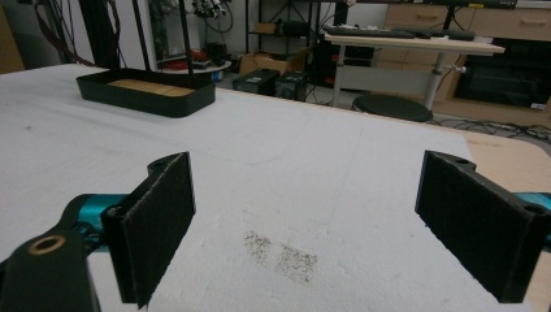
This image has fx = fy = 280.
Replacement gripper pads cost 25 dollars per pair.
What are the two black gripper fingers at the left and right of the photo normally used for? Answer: They are normally used to grasp and hold objects.
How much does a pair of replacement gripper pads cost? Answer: 25 dollars
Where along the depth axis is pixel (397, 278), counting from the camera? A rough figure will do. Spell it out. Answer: Seventeen centimetres
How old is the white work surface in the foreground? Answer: Can't tell from the photo.
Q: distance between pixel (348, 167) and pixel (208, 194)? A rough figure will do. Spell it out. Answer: Fourteen centimetres
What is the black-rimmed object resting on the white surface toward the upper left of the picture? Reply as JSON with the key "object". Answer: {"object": "tray"}
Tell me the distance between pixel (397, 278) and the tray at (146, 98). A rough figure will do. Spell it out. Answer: Thirty-six centimetres
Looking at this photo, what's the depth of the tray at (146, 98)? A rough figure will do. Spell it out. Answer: Thirty-eight centimetres
